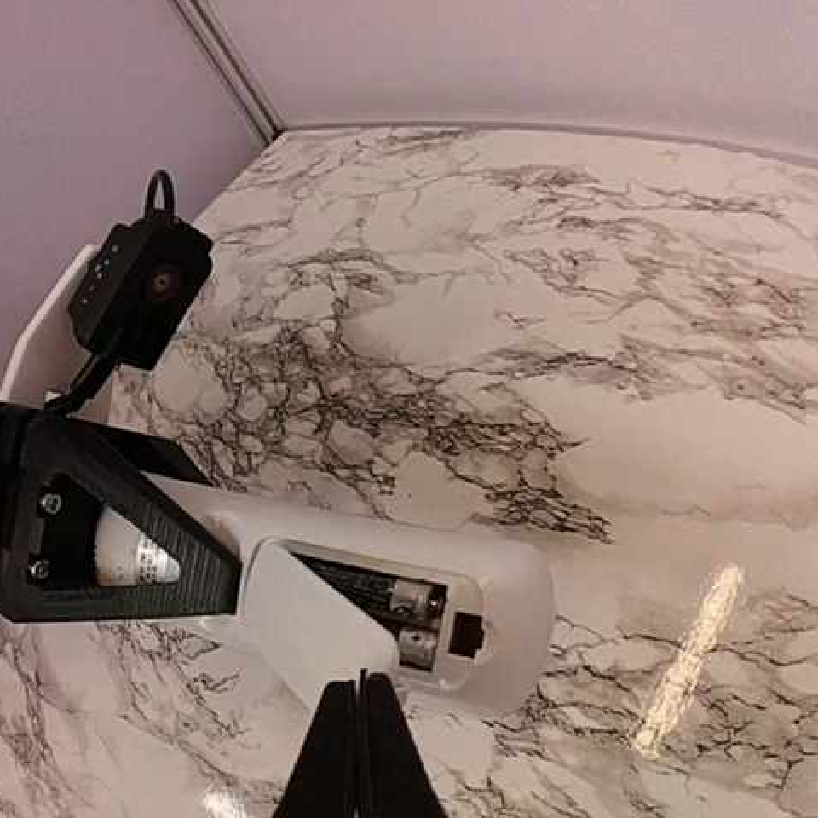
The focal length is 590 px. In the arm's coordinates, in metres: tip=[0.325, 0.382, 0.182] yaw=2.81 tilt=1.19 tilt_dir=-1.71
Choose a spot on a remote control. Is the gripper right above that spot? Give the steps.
Remote control: pixel (484, 597)
Going straight down, the gripper lands at: (520, 754)
Gap right in the picture ≈ 0.019 m, ignoring height (the point only appears left of the landing spot because of the viewpoint)
Gap up in the picture ≈ 0.025 m
Picture right, in the arm's axes = (cos(yaw), sin(yaw)) = (cos(2.81), sin(2.81)) = (-0.946, 0.326)
Picture up, in the arm's axes = (-sin(yaw), cos(yaw)) = (-0.326, -0.946)
Move = gap right × picture right + gap up × picture up = 0.019 × (-0.946, 0.326) + 0.025 × (-0.326, -0.946) = (-0.026, -0.017) m
Target = tip + move = (0.325, 0.382) + (-0.026, -0.017) = (0.299, 0.365) m
Distance to move = √((-0.026)² + (-0.017)²) = 0.031 m
Lined up (within 0.02 m)? 0.031 ≥ 0.02, so no
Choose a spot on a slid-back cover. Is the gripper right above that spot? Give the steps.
Slid-back cover: pixel (305, 622)
Going straight down, the gripper lands at: (520, 754)
Gap right in the picture ≈ -0.022 m
Gap up in the picture ≈ 0.024 m
Picture right, in the arm's axes = (cos(yaw), sin(yaw)) = (cos(2.81), sin(2.81)) = (-0.946, 0.326)
Picture up, in the arm's axes = (-sin(yaw), cos(yaw)) = (-0.326, -0.946)
Move = gap right × picture right + gap up × picture up = -0.022 × (-0.946, 0.326) + 0.024 × (-0.326, -0.946) = (0.013, -0.030) m
Target = tip + move = (0.325, 0.382) + (0.013, -0.030) = (0.338, 0.352) m
Distance to move = √(0.013² + (-0.030)²) = 0.033 m
Lined up (within 0.02 m)? 0.033 ≥ 0.02, so no
